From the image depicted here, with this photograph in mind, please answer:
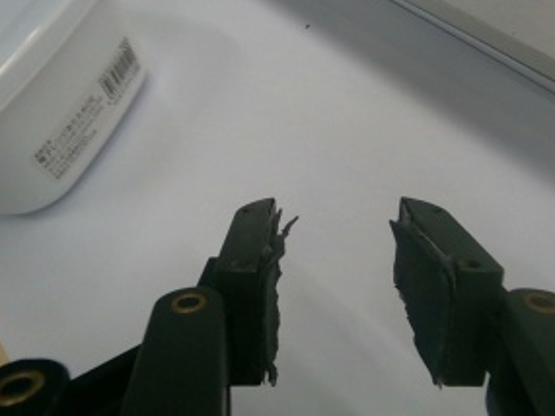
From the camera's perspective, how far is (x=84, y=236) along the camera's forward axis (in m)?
0.182

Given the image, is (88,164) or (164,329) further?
(88,164)

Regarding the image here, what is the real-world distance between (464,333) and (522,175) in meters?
0.125

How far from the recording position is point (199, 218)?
0.589 feet

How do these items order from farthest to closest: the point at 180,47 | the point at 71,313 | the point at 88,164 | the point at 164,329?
the point at 180,47
the point at 88,164
the point at 71,313
the point at 164,329

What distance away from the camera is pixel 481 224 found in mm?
162

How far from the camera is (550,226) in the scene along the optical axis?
0.158 meters

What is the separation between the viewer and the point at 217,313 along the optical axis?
0.067 meters

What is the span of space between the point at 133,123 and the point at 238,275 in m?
0.157

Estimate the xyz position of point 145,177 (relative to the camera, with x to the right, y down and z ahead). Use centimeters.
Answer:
(-5.9, -1.3, 19.3)

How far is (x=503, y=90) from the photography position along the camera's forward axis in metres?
0.190

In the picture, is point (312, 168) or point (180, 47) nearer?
point (312, 168)

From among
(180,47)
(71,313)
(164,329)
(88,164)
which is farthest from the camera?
(180,47)

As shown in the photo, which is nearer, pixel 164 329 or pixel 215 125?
pixel 164 329

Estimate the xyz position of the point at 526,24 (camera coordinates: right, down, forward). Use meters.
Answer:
(0.114, -0.084, 0.187)

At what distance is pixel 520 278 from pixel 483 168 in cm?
4.9

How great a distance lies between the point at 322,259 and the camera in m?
0.164

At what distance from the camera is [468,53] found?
0.666 ft

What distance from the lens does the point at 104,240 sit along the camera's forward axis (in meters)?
0.181

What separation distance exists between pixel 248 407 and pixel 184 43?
0.183 metres

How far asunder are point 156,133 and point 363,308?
12.5 centimetres

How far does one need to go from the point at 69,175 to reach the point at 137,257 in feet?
0.159

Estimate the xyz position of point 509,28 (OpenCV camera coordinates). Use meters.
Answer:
(0.106, -0.082, 0.186)
